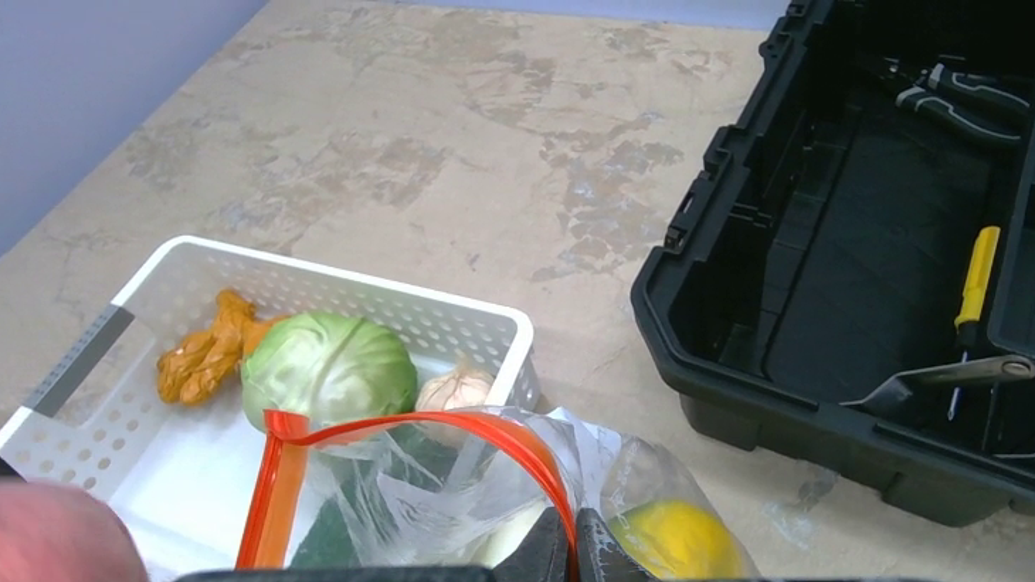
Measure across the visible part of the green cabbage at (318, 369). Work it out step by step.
Physical size ≈ 9.6 cm
Edges: (241, 374), (412, 363)
Size in the image = √((412 - 241)² + (374 - 363)²) = 171 px
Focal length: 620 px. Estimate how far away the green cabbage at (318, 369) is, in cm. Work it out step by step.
Distance from the camera = focal length × physical size / size in the image = 620 × 9.6 / 171 = 34.8 cm
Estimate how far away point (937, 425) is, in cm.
35.7
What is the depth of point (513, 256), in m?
0.488
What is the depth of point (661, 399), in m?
0.403
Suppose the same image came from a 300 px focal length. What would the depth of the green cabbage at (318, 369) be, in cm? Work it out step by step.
Distance from the camera = focal length × physical size / size in the image = 300 × 9.6 / 171 = 16.8 cm
